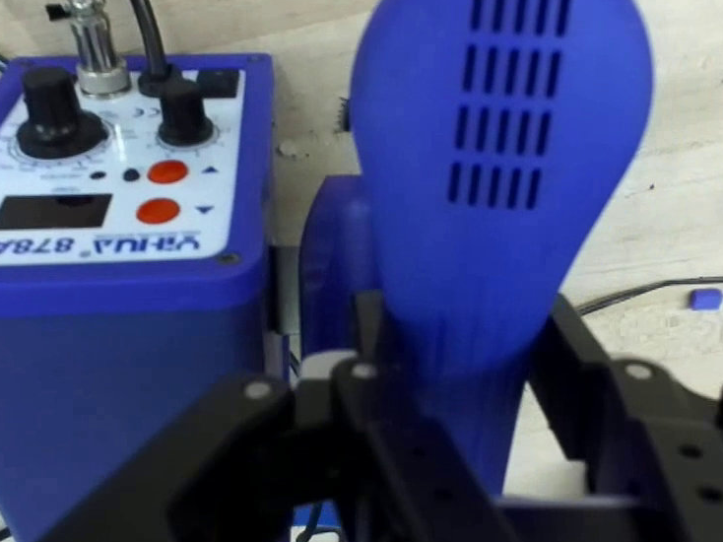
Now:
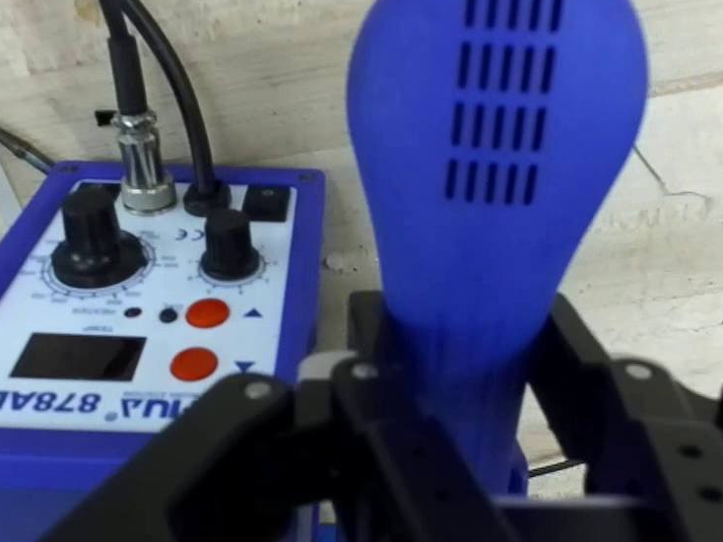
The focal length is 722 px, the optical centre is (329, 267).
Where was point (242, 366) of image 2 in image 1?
[203, 210]
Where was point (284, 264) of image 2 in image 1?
[236, 131]
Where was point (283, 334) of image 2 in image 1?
[238, 184]
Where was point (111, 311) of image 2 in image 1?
[77, 176]
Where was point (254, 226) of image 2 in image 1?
[207, 101]
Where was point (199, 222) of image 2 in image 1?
[154, 101]
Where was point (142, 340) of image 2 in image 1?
[108, 196]
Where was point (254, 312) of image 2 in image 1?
[211, 169]
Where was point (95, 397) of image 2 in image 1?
[68, 240]
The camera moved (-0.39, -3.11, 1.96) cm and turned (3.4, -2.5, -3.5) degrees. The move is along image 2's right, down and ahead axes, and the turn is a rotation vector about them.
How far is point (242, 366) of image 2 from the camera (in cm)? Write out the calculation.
Match in image 1: (203, 210)
Lens distortion: small
With the camera's turn undone = (203, 210) rotated by (-3.4, 2.5, 3.5) degrees = (238, 247)
Shift in y = 247 - 366 = -119 px
Pixels from centre = 247 - 267 = -20 px
Depth = (focal length · move down - pixels from centre · move ahead) / shift = (722 · (-3.11) - (-20) · 1.96) / (-119) = (-2245.42 - (-39.2)) / (-119) = -2206.22 / (-119) = 18.5 cm
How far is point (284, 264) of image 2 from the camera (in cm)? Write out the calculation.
Match in image 1: (236, 131)
Lens distortion: small
With the camera's turn undone = (236, 131) rotated by (-3.4, 2.5, 3.5) degrees = (276, 171)
Shift in y = 171 - 264 = -93 px
Pixels from centre = 171 - 267 = -96 px
Depth = (focal length · move down - pixels from centre · move ahead) / shift = (722 · (-3.11) - (-96) · 1.96) / (-93) = (-2245.42 - (-188.16)) / (-93) = -2057.26 / (-93) = 22.1 cm
